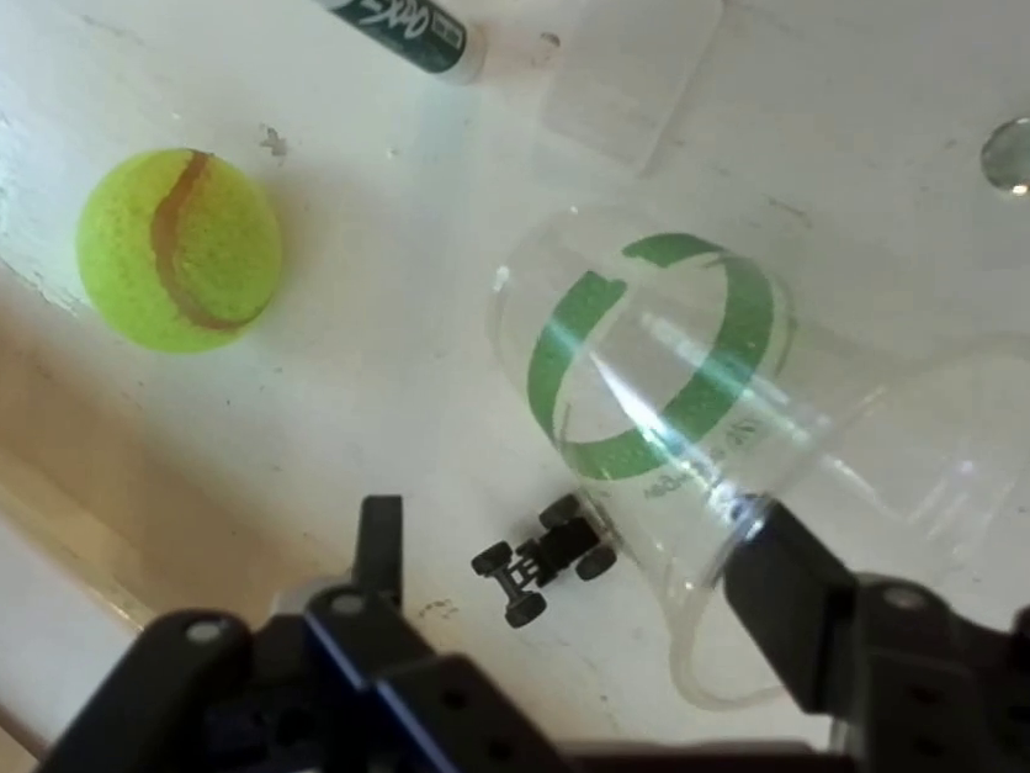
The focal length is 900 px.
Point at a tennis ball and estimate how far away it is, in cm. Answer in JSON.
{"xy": [178, 250], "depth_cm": 25.8}
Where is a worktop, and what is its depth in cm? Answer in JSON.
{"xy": [376, 382], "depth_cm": 30.3}
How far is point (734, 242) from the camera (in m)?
0.253
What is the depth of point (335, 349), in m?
0.307
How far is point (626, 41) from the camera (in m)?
0.256
